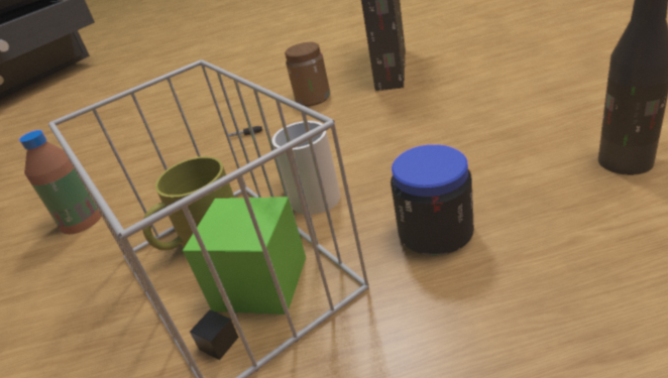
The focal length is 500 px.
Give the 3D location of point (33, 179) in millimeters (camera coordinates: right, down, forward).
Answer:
(-405, -12, 662)

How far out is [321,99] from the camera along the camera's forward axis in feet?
2.968

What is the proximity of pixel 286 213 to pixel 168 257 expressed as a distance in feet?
0.670

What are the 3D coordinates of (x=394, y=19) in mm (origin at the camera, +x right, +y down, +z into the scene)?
(101, -285, 828)

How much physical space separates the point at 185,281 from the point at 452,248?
0.312m

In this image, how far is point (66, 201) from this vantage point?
68.7 cm

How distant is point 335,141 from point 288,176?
211 mm

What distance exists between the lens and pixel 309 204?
639 millimetres

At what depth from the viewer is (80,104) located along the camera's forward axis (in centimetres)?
115.9

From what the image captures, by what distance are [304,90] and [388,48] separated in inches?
6.53

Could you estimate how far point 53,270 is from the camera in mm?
656

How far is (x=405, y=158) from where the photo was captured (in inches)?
21.24

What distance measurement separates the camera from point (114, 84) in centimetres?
123.1

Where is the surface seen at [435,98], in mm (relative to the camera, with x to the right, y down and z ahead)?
(173, -155, 847)

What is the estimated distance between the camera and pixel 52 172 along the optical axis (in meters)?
0.663

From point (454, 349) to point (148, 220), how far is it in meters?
0.288

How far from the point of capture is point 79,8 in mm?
1287
